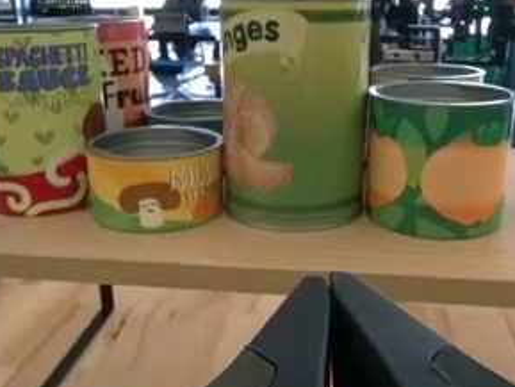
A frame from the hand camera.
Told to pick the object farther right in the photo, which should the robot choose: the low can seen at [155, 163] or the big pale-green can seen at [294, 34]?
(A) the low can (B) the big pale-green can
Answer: (B)
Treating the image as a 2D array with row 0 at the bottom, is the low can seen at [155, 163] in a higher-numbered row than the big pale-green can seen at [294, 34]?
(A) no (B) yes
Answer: (A)
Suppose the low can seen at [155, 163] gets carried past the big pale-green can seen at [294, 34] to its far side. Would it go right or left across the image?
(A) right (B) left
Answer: (A)
